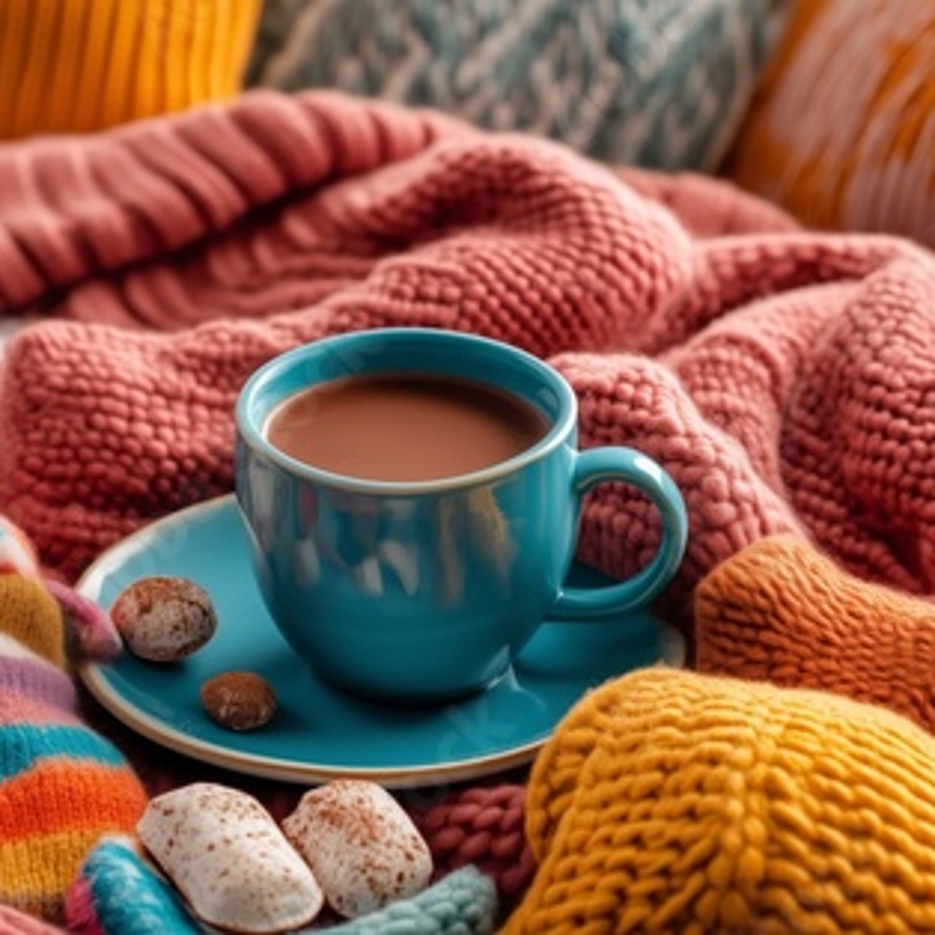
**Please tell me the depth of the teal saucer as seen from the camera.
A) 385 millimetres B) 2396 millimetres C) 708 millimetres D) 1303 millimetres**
C

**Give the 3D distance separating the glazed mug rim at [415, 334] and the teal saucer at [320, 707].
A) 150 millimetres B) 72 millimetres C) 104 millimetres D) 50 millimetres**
C

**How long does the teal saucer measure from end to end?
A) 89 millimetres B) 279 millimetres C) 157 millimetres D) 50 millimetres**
C

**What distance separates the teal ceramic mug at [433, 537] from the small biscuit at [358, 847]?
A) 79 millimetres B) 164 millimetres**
A

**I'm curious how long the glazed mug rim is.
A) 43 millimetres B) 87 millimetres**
B

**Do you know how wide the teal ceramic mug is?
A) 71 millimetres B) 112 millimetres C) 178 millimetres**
B

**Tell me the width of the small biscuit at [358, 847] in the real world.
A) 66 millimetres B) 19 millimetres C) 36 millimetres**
C

